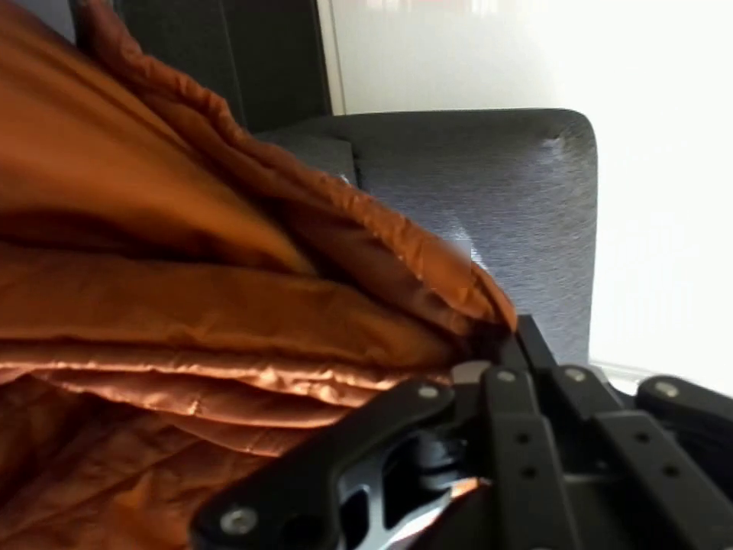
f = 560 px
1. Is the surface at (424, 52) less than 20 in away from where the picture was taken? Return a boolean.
False
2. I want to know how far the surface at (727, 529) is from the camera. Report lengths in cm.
Approximately 7.0 cm.
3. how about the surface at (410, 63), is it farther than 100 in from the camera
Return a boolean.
False
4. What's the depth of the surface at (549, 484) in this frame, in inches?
Approximately 3.3 in.
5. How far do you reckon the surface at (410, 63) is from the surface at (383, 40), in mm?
Approximately 79 mm.
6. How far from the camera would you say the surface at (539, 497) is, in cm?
Approximately 8.0 cm.
